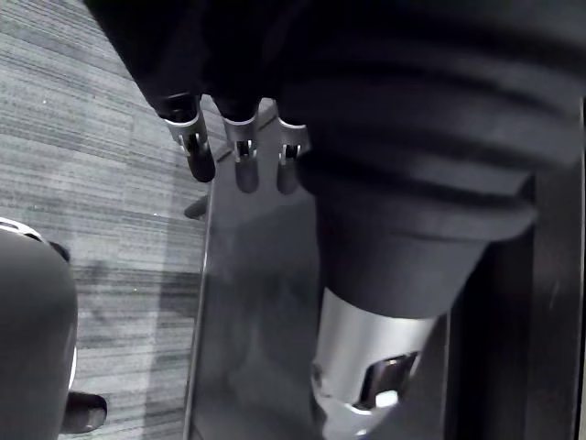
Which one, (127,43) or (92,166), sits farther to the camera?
(92,166)

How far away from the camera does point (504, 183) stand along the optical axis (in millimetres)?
48

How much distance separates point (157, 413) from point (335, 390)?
0.665 metres

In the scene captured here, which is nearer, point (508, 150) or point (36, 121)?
point (508, 150)

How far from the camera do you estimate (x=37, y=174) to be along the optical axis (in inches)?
18.77

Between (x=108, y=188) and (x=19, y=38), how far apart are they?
0.947 ft

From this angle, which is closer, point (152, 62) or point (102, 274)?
point (152, 62)

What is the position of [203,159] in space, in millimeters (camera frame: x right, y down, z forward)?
(-56, -39, 161)

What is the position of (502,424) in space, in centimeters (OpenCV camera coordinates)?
(8.3, 8.1, 11.2)

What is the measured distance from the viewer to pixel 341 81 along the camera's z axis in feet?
0.162

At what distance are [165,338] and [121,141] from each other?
0.405 meters

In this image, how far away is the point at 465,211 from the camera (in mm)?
48

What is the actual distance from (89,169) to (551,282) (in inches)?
25.71

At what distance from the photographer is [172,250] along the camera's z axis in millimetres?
584

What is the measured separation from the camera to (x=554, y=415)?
9.7 centimetres

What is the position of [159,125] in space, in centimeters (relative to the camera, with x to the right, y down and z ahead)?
(-29.7, -21.5, 58.5)

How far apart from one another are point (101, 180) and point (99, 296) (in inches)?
8.57

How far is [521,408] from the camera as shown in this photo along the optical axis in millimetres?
106

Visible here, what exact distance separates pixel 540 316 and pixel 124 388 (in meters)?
0.662

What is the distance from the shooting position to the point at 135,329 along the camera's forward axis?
540mm

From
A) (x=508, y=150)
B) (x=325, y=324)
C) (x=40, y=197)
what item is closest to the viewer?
(x=508, y=150)

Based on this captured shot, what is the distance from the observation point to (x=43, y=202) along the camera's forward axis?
1.570 ft

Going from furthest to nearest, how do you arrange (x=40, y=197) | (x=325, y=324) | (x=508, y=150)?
(x=40, y=197) > (x=325, y=324) > (x=508, y=150)
